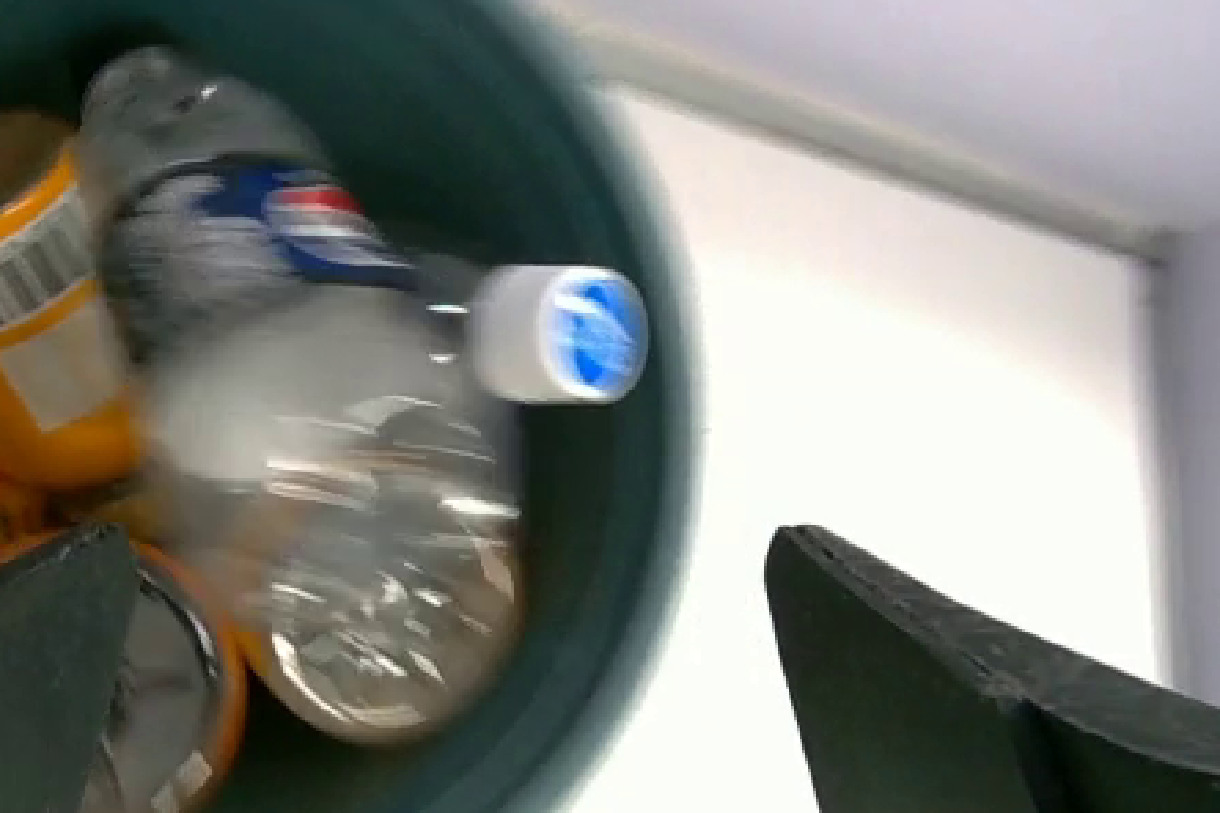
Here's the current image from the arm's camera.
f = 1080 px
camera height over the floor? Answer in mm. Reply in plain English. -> It's 446 mm up.
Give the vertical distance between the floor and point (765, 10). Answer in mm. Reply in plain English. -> It's 55 mm up.
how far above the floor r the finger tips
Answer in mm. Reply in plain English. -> I'd estimate 311 mm.
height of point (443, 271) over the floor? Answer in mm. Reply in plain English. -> It's 224 mm up.
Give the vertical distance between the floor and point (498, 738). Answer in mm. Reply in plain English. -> Its height is 223 mm.
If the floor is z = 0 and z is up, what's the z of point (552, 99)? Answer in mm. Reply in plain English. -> It's 247 mm up.
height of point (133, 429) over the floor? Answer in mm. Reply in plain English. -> It's 192 mm up.
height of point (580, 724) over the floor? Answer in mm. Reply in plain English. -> Its height is 237 mm.
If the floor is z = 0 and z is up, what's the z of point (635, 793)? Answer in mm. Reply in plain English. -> It's 0 mm up.
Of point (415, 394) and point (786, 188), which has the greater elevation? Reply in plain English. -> Point (415, 394) is higher.
